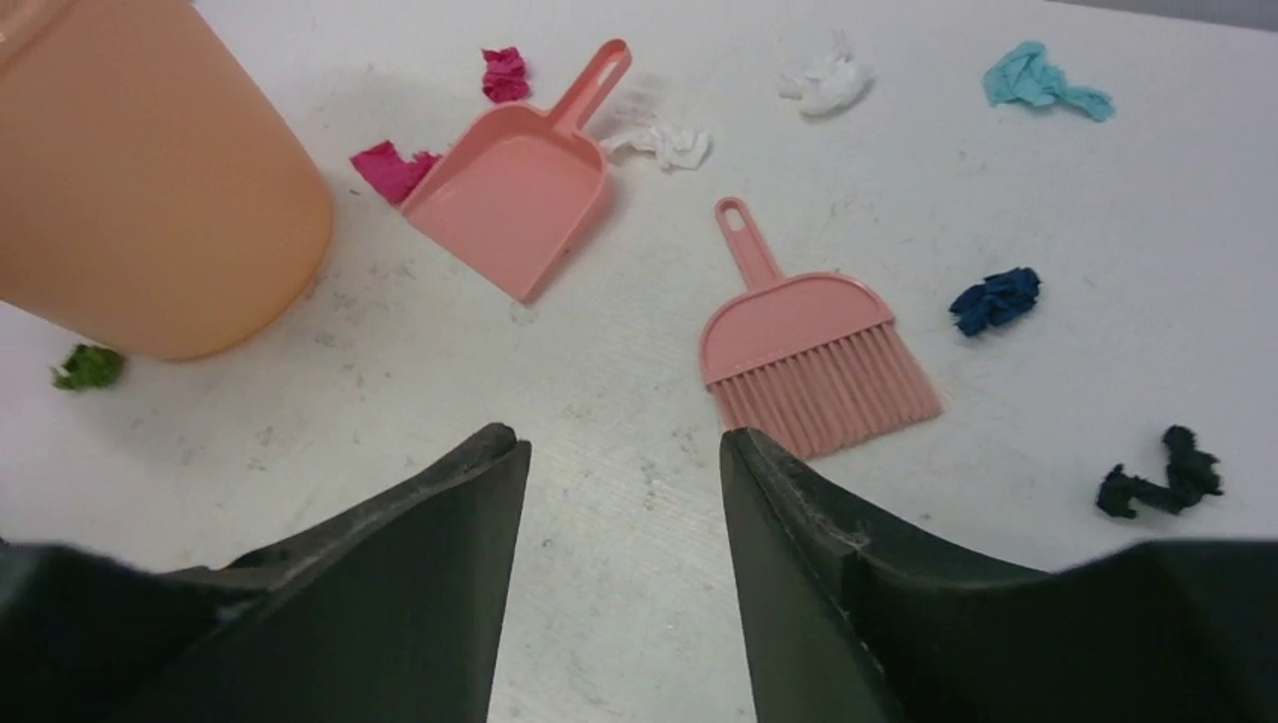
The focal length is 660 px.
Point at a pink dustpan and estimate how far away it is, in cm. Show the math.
Pixel: (513, 196)
Endpoints: (461, 258), (630, 55)
Size in the image = √((630 - 461)² + (258 - 55)²) = 264 px
Real size ≈ 19.8 cm
Distance from the camera = focal length · real size / size in the image = 660 · 19.8 / 264 = 49.5 cm
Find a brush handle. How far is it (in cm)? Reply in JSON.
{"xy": [760, 271], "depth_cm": 43.4}
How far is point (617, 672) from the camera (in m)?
0.343
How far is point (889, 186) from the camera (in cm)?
44.7
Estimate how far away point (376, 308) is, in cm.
48.4
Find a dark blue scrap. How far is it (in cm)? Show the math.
Pixel: (996, 300)
Endpoints: (959, 317), (1039, 281)
Size in the image = √((1039 - 959)² + (317 - 281)²) = 88 px
Real size ≈ 5.1 cm
Distance from the camera = focal length · real size / size in the image = 660 · 5.1 / 88 = 38.2 cm
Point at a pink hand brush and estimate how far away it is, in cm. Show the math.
Pixel: (814, 377)
Endpoints: (703, 373), (868, 288)
Size in the image = √((868 - 703)² + (373 - 288)²) = 186 px
Real size ≈ 11.7 cm
Distance from the camera = focal length · real size / size in the image = 660 · 11.7 / 186 = 41.5 cm
